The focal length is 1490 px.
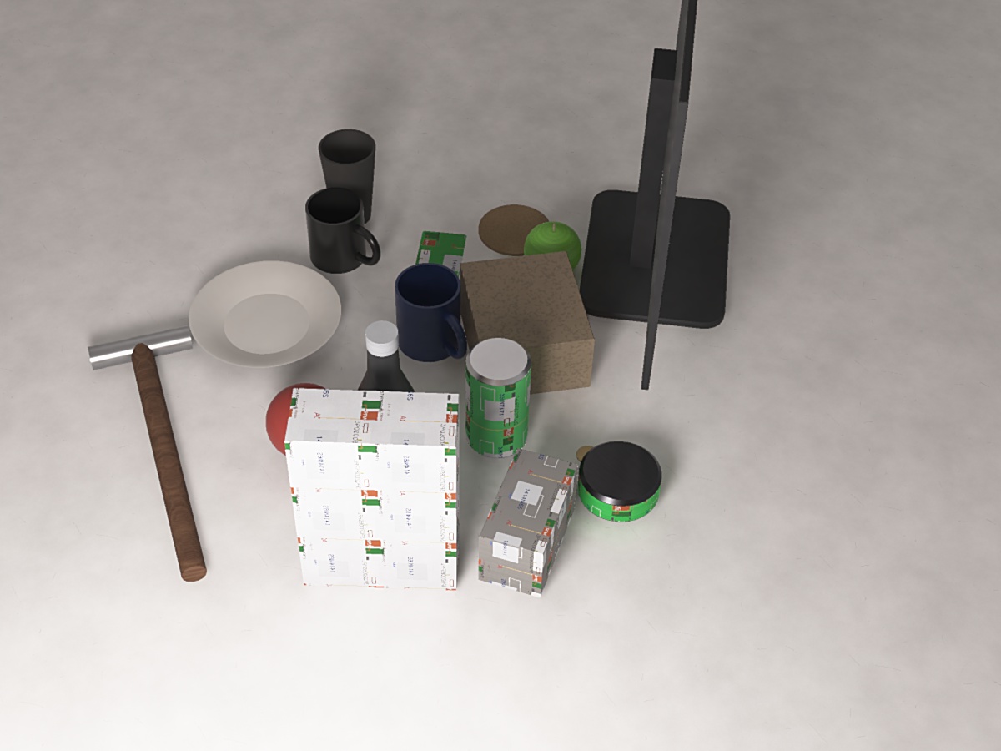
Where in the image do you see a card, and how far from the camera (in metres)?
(442, 249), 1.793 metres

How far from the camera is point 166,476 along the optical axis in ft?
4.99

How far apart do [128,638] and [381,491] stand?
29.4 cm

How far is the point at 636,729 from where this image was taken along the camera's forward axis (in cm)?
136.4

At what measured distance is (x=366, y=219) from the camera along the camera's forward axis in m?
1.82

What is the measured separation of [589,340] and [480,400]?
153 mm

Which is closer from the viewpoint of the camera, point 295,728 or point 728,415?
point 295,728

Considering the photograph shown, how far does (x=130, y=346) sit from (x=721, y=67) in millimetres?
911

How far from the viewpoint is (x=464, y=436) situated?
1596 millimetres

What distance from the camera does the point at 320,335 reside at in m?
1.67

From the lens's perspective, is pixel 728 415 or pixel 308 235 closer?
pixel 728 415

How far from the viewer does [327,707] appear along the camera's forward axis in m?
1.37

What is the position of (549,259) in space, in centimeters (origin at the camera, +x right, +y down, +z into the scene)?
(5.5, -12.9, 167.4)

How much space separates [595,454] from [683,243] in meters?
0.37

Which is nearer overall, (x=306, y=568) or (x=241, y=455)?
(x=306, y=568)

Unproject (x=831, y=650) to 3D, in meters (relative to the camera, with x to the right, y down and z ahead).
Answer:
(0.316, 0.262, 1.425)

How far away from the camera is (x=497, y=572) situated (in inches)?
57.15

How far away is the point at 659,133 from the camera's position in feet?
5.31

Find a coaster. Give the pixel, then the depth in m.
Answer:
(509, 228), 1.816 m
